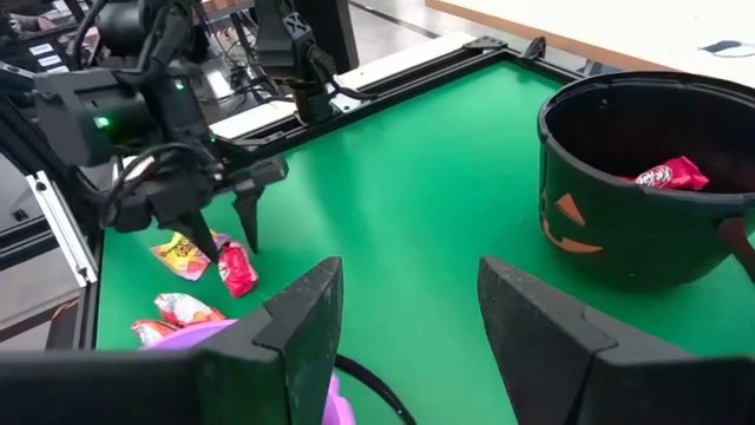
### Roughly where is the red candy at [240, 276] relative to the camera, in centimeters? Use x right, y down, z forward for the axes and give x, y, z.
[-14.7, 7.2, 41.1]

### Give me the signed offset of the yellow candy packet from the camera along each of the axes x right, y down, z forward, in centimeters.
[-23.8, 5.4, 46.2]

